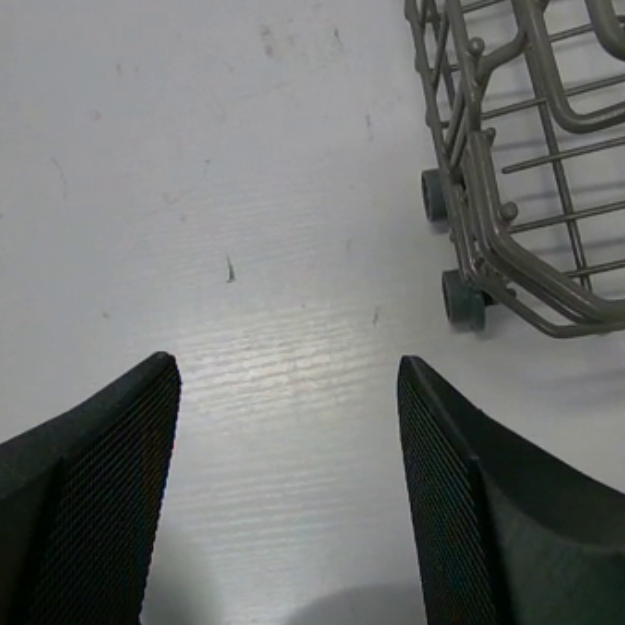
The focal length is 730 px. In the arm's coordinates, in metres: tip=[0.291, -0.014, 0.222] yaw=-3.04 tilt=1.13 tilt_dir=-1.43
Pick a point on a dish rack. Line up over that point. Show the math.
Dish rack: pixel (614, 85)
Going straight down, the gripper lands at: (340, 428)
Offset right in the picture ≈ 0.147 m
Offset up in the picture ≈ 0.177 m
Picture right, in the arm's axes = (cos(yaw), sin(yaw)) = (cos(-3.04), sin(-3.04)) = (-0.995, -0.101)
Picture up, in the arm's axes = (-sin(yaw), cos(yaw)) = (0.101, -0.995)
Move = offset right * picture right + offset up * picture up = 0.147 * (-0.995, -0.101) + 0.177 * (0.101, -0.995) = (-0.128, -0.191) m
New position = tip + move = (0.291, -0.014) + (-0.128, -0.191) = (0.163, -0.205) m
Length of the move = sqrt((-0.128)^2 + (-0.191)^2) = 0.230 m
Lined up already (within 0.02 m)? 0.230 >= 0.02, so no
